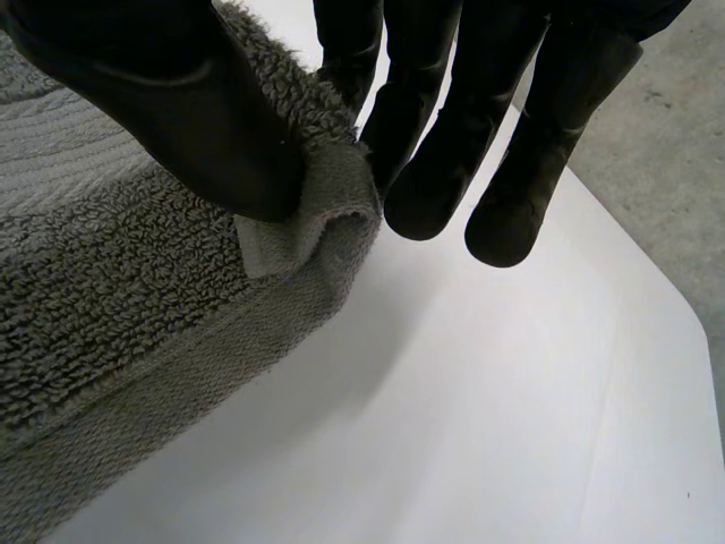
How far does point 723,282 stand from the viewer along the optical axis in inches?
19.41

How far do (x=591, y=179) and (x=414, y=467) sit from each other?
1.550ft

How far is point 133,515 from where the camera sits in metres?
0.11

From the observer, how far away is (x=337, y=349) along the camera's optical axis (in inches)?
6.81

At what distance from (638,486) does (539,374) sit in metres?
0.09

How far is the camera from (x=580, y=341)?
29.9 centimetres

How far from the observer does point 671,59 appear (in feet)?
1.45

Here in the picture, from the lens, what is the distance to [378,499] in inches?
5.94

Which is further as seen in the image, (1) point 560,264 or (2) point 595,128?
(2) point 595,128

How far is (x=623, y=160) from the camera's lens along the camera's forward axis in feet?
1.63

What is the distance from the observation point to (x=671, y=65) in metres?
0.44

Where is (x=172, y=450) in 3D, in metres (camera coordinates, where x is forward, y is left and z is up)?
(0.117, 0.049, -0.048)

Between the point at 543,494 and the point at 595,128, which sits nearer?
the point at 543,494

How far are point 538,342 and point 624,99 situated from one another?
0.36 m

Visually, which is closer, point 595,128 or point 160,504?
point 160,504

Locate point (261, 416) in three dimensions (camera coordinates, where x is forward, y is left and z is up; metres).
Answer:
(0.141, 0.031, -0.047)

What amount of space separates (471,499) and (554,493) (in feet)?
0.19
